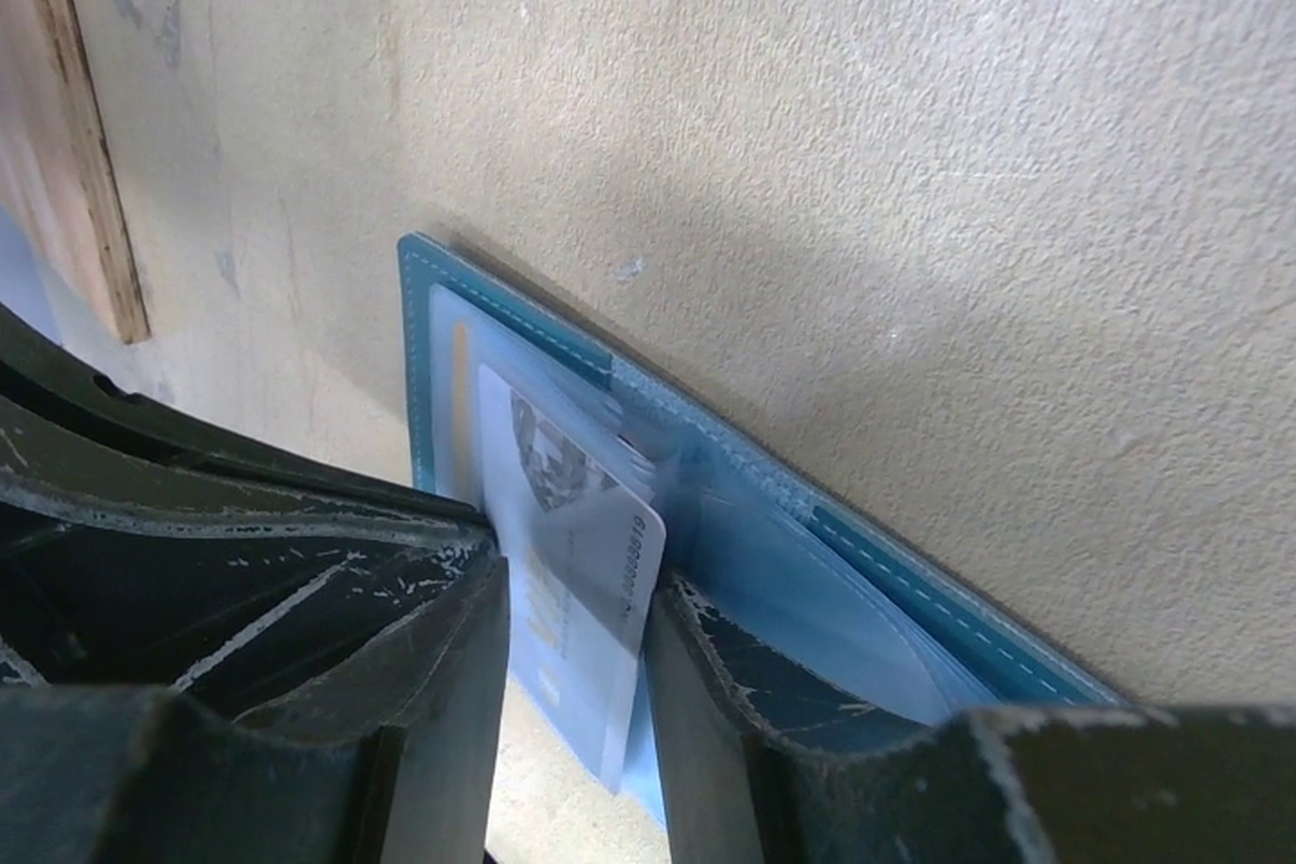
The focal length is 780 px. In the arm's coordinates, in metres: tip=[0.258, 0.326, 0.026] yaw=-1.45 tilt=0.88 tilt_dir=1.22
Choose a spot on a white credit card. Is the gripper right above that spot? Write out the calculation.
White credit card: at (576, 526)
Going straight down, the gripper lands at: (585, 574)
Gap right in the image ≈ -0.002 m
Gap up in the image ≈ 0.010 m
Image right, in the arm's axes = (cos(yaw), sin(yaw)) = (cos(-1.45), sin(-1.45)) = (0.121, -0.993)
Image up, in the arm's axes = (-sin(yaw), cos(yaw)) = (0.993, 0.121)
Move = gap right * image right + gap up * image up = -0.002 * (0.121, -0.993) + 0.010 * (0.993, 0.121) = (0.010, 0.003) m
New position = tip + move = (0.258, 0.326) + (0.010, 0.003) = (0.268, 0.329) m
Length of the move = sqrt(0.010^2 + 0.003^2) = 0.010 m
Lined up (within 0.02 m)? 0.010 < 0.02, so yes
